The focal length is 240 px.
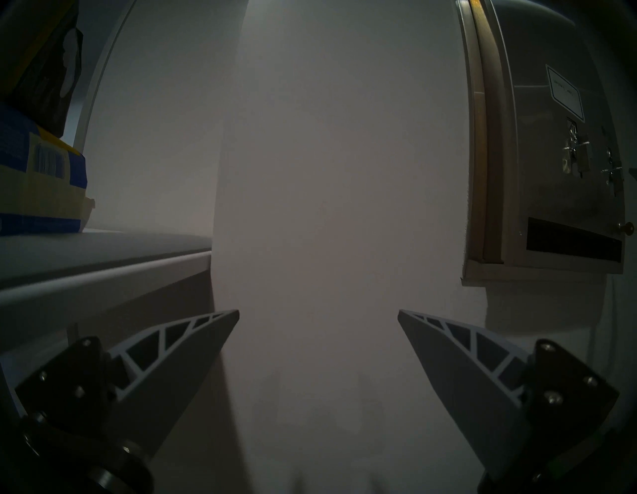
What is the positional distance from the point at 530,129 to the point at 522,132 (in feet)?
0.043

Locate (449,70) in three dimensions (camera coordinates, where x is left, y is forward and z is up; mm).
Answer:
(-165, 262, 222)

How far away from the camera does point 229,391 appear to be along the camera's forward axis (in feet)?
0.819

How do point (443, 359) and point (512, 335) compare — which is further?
point (512, 335)

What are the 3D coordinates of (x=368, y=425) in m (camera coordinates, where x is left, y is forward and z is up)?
(-0.061, 0.269, -0.214)

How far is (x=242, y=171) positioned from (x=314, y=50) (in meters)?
0.160

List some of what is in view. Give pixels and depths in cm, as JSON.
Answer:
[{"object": "dispenser", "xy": [552, 172], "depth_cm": 22.7}]

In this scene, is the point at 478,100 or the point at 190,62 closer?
the point at 478,100

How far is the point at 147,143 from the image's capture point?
0.476 m

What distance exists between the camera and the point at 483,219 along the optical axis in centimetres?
27.0

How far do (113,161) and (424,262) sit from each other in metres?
0.647

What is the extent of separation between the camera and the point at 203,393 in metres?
0.246

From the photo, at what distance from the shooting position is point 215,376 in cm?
24.7

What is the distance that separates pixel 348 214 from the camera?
0.256 m

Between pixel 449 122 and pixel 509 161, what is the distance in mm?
83

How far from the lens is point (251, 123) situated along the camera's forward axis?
241 mm

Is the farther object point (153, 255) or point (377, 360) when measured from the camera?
point (377, 360)

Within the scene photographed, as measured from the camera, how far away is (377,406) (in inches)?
10.60
